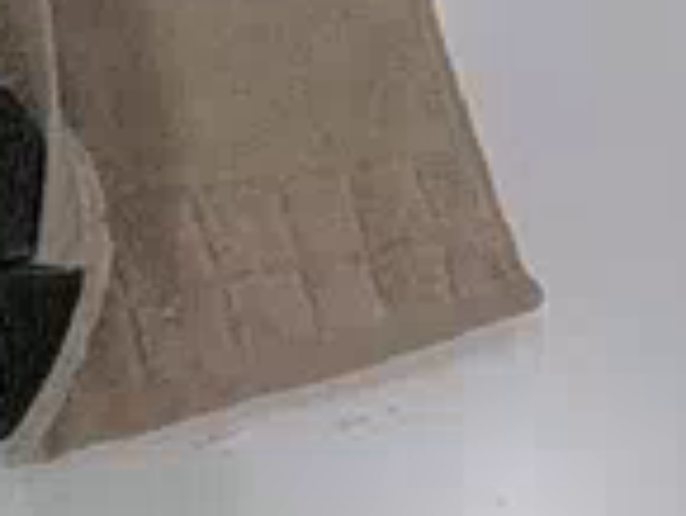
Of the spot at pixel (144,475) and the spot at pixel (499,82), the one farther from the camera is the spot at pixel (499,82).
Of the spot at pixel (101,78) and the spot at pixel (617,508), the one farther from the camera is the spot at pixel (617,508).
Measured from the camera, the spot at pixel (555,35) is 0.429 m away.
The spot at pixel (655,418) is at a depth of 0.398 m.
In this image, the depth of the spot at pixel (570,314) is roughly 0.393 m.
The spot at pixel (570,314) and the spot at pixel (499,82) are 0.097 m apart.
